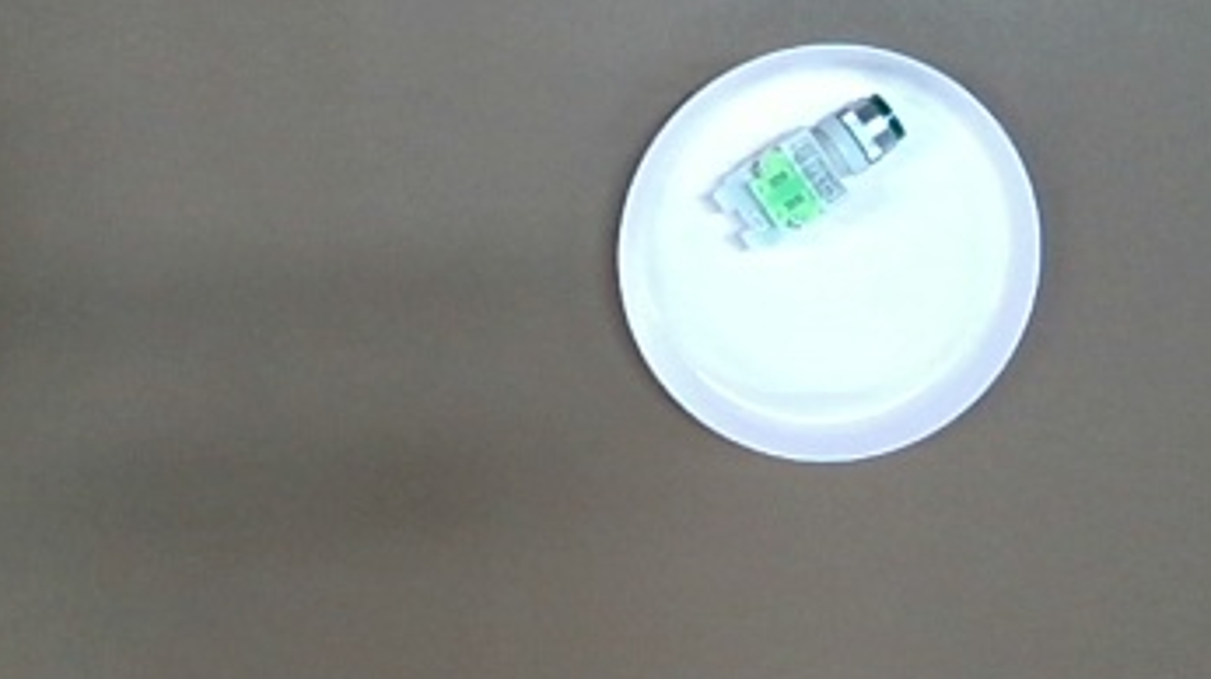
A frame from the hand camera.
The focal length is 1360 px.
From the image, the width of the round white plate is estimated at 0.18 meters.
The round white plate lies at roughly 0.61 meters from the camera.
